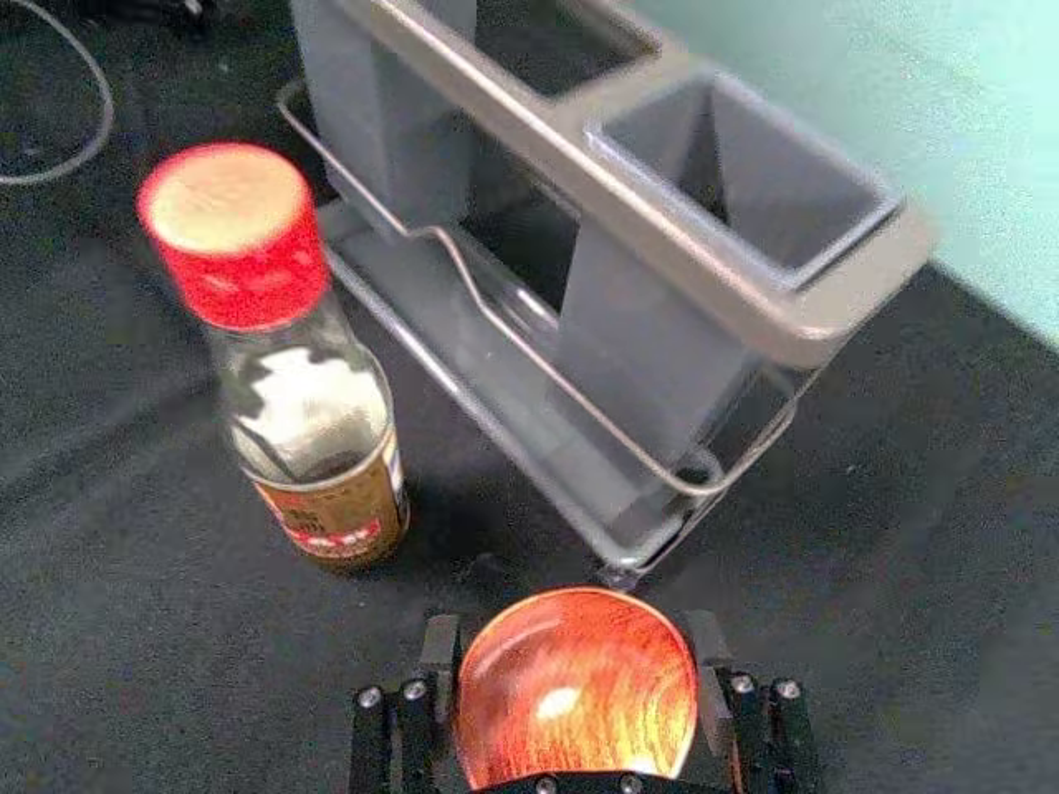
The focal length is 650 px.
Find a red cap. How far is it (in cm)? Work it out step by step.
Pixel: (225, 207)
Edge pixels: (197, 148), (284, 323)
Span in the image = sqrt((284 - 197)**2 + (323 - 148)**2) = 195 px
Actual span ~ 3.8 cm
Distance from the camera = focal length * actual span / span in the image = 650 * 3.8 / 195 = 12.7 cm
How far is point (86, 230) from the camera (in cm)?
32.1
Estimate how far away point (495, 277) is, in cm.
32.2
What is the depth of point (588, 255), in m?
0.187
